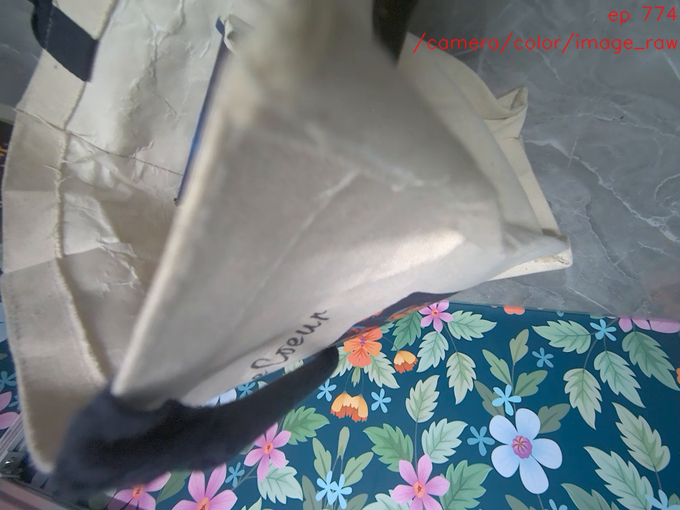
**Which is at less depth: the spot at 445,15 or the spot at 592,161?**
Closer: the spot at 445,15

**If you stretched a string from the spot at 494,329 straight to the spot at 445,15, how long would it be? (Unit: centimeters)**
roughly 41.8 cm

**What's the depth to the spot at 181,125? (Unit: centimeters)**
26.9 cm from the camera.

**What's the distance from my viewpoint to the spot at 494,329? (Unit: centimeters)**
Depth: 44.9 cm.

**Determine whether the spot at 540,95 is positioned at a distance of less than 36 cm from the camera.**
yes

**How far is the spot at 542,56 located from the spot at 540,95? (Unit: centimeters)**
Somewhere around 2.6 cm.

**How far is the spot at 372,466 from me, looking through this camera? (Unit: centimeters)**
It's about 40.3 cm away.

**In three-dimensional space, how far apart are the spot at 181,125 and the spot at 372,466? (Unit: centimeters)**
Roughly 45.4 cm.

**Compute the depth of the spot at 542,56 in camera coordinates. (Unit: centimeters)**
18.6 cm or so.

